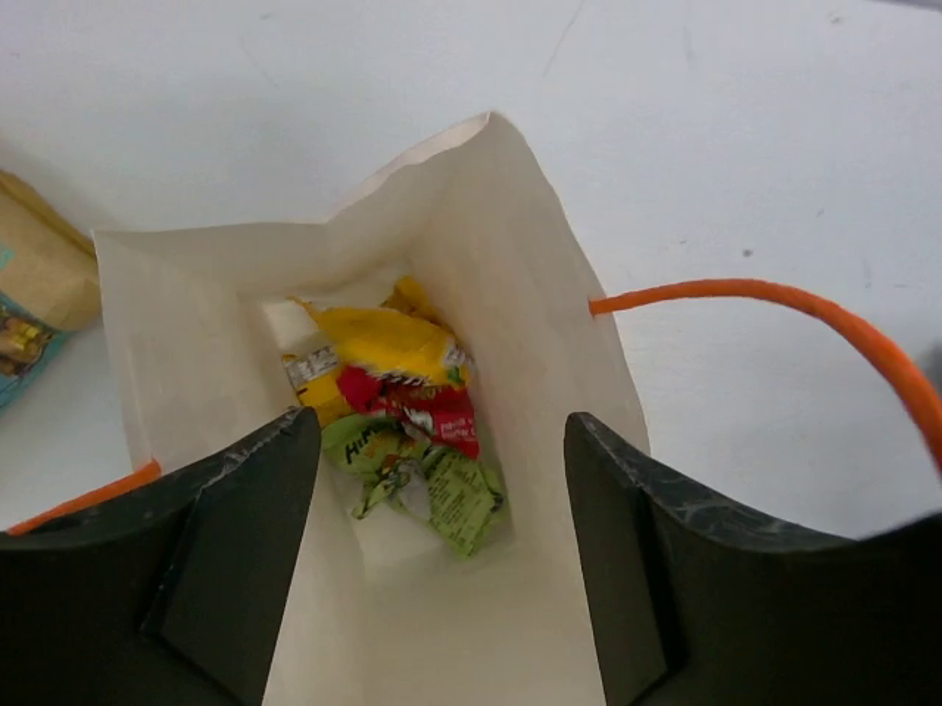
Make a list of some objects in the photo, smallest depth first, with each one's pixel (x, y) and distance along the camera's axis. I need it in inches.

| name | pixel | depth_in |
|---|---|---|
| brown snack bag | [49, 281] | 12.8 |
| yellow candy wrapper | [392, 344] | 14.2 |
| yellow candy wrapper | [314, 377] | 15.3 |
| red candy wrapper | [443, 415] | 15.3 |
| green candy wrapper | [458, 496] | 15.8 |

